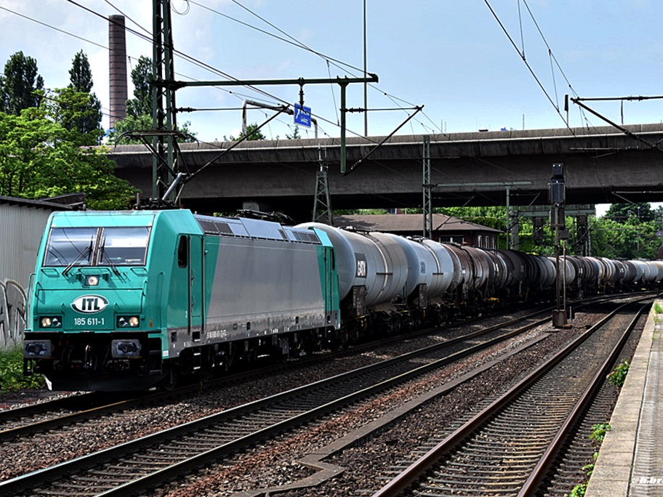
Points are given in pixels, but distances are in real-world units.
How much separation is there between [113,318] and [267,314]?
199 inches

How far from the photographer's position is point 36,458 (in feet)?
33.2

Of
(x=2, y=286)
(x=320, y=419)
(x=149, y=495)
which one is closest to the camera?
(x=149, y=495)

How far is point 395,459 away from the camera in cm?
1039

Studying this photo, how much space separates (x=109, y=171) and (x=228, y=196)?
12.1m

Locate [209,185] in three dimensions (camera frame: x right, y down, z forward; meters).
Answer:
(-5.97, -3.08, 43.83)

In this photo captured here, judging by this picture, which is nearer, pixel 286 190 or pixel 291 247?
pixel 291 247

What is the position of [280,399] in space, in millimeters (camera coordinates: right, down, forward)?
(-848, 2495, 14799)

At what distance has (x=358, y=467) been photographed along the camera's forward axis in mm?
9862

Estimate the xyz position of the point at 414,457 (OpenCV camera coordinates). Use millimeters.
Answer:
(976, 2450, 10500)

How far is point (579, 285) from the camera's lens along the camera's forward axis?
197 feet

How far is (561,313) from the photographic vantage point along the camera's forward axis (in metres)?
34.0

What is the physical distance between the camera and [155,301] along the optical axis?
14074 millimetres

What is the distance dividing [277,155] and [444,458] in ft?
109

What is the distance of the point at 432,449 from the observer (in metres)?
10.7

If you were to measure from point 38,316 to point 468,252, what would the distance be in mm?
26464

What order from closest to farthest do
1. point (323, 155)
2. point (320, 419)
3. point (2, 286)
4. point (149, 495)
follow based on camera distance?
point (149, 495) → point (320, 419) → point (2, 286) → point (323, 155)

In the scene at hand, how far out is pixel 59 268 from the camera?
14.4 meters

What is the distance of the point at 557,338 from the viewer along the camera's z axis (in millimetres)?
29164

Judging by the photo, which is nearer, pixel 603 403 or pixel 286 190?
pixel 603 403

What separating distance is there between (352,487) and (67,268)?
7.12 m

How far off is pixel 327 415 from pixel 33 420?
4246mm

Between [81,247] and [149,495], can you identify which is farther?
[81,247]
